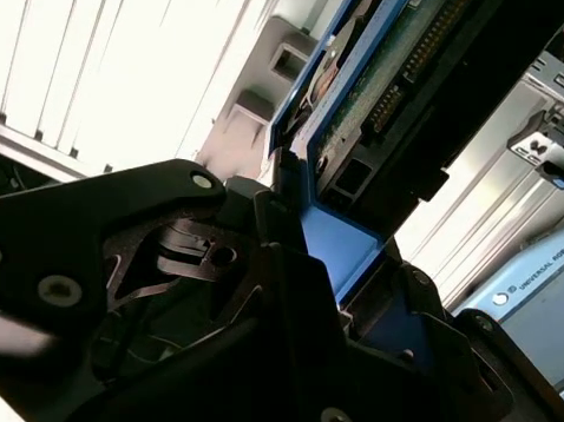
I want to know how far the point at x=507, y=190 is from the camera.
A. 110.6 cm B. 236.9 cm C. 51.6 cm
C
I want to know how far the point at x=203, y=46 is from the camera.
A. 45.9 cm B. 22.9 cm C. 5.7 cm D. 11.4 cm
A
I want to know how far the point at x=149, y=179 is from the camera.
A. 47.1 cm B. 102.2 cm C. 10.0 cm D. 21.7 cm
C
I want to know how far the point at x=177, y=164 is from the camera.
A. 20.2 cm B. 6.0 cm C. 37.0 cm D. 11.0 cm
D
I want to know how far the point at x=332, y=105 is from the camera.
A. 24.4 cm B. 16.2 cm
B
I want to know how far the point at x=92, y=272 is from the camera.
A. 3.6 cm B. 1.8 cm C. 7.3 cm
C
